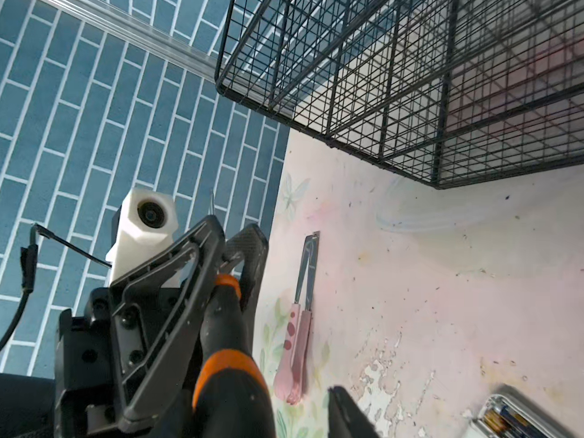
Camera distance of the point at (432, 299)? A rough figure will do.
32 centimetres

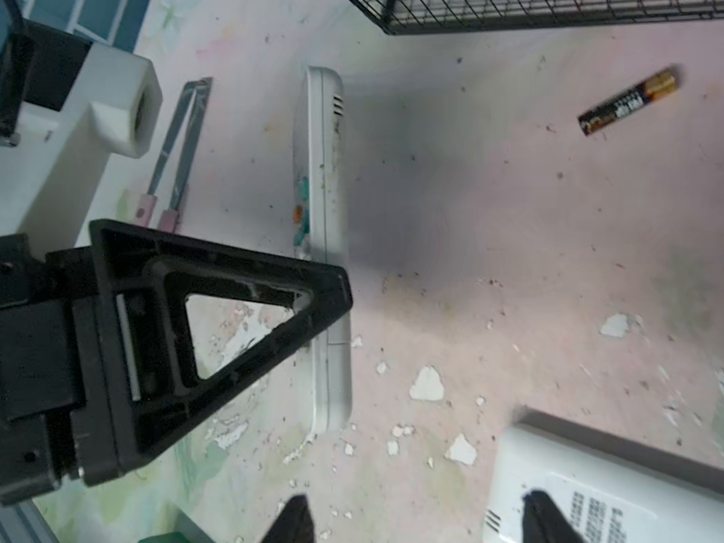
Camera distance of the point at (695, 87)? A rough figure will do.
20 centimetres

